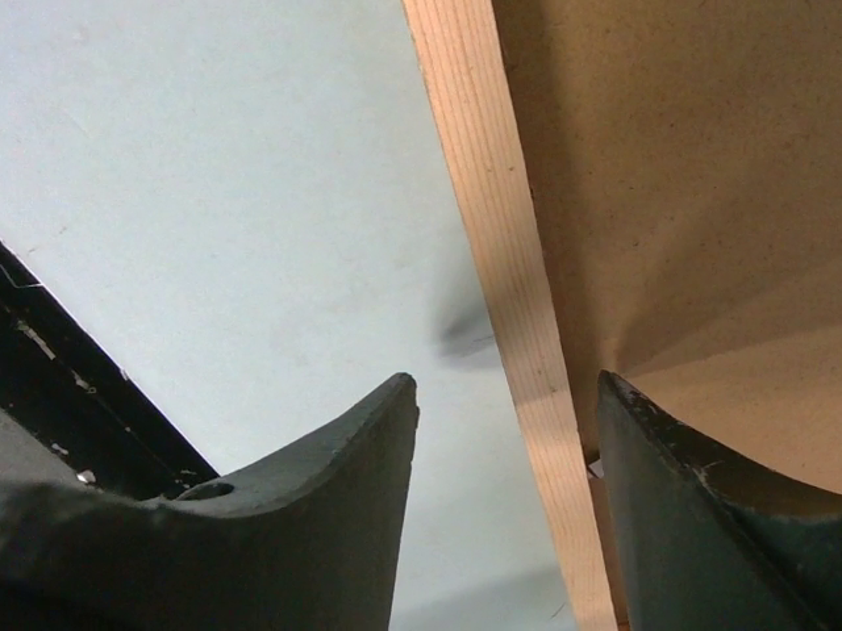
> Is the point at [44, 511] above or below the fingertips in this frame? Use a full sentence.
The point at [44, 511] appears below the fingertips in the frame.
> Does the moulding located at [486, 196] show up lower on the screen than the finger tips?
No.
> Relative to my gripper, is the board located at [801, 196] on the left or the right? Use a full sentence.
Relative to my fingers, the board located at [801, 196] is on my right.
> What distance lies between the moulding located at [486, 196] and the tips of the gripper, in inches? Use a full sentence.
Right now, the moulding located at [486, 196] is 2.2 in from the gripper tips.
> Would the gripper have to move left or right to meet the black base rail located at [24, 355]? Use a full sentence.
Relative to the end effector, the black base rail located at [24, 355] falls on the left.
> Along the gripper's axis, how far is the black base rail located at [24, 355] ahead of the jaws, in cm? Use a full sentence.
Measured along the approach axis, the fingertips are short of the black base rail located at [24, 355] by 0.7 cm.
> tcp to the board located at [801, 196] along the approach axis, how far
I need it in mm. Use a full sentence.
The along-axis distance from the fingertips to the board located at [801, 196] works out to 22 mm.
